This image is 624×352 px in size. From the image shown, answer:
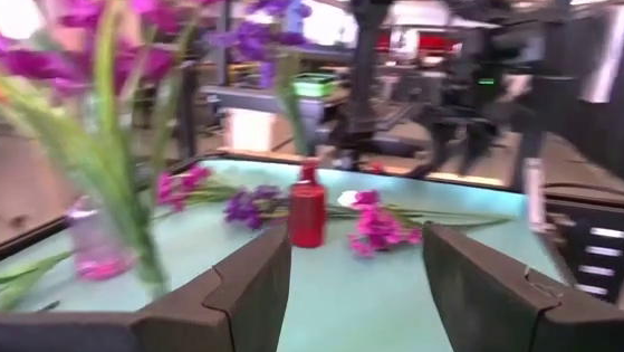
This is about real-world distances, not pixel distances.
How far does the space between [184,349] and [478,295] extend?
0.191 feet

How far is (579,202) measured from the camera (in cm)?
70.2

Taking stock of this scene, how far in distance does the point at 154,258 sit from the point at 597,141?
15.074 ft

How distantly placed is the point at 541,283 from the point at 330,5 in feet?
4.391

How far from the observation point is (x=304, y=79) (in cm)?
111.9

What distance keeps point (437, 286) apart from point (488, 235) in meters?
0.567

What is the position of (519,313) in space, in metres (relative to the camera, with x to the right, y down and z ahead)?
(0.036, 0.024, 0.061)

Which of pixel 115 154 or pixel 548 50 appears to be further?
pixel 548 50

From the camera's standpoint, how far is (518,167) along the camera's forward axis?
2.307 ft

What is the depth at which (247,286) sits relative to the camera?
0.067 meters

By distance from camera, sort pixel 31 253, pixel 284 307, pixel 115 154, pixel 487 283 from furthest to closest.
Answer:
pixel 31 253 → pixel 115 154 → pixel 284 307 → pixel 487 283

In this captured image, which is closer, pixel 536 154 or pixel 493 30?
pixel 493 30

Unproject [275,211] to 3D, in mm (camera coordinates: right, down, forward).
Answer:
(-61, 60, 613)

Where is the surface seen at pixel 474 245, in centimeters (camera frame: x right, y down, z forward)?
(4.0, 1.7, 8.6)

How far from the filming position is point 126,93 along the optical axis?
0.615 feet

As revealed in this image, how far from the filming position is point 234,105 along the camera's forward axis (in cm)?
119.9

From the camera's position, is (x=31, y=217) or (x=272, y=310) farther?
(x=31, y=217)

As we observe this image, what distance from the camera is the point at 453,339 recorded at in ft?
0.281

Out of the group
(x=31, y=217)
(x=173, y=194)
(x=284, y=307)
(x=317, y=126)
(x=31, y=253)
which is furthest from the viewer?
(x=31, y=217)

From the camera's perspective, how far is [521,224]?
0.635m

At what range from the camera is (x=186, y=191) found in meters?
0.694

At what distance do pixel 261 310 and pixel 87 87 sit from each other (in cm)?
16.2

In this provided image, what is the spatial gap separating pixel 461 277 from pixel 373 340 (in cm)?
33.5
